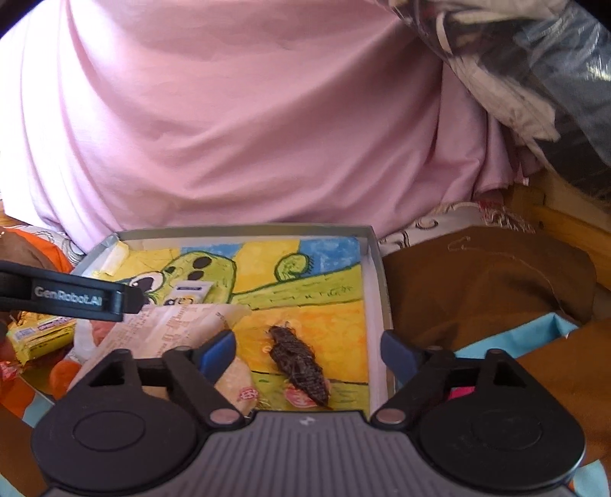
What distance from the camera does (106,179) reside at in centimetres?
30.0

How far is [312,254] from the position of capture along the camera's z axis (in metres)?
0.301

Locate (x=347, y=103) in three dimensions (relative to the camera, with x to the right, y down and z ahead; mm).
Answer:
(45, -191, 292)

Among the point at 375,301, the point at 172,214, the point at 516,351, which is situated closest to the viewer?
the point at 516,351

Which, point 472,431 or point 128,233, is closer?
point 472,431

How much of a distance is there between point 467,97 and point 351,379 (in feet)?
1.172

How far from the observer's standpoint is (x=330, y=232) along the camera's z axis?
308 millimetres

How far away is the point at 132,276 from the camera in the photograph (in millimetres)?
302

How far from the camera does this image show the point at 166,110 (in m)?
0.288

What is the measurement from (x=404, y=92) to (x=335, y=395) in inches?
13.87

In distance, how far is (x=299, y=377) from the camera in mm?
173

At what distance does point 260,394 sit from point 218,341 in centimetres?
8.0

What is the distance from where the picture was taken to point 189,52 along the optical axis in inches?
10.82

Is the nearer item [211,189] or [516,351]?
[516,351]

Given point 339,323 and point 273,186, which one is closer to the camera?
point 339,323

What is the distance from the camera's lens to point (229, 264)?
30.3cm

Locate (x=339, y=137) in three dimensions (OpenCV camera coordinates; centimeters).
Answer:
(3.6, -14.8, 30.5)

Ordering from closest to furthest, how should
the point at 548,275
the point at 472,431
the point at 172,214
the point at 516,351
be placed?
the point at 472,431 → the point at 516,351 → the point at 548,275 → the point at 172,214

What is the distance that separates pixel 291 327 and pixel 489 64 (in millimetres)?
290

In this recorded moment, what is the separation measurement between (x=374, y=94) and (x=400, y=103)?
3.8cm

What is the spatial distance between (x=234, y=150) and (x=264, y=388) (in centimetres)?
25.4

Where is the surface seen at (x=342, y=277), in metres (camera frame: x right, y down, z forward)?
(0.033, 0.012, 0.274)

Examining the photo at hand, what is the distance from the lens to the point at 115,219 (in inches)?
13.05
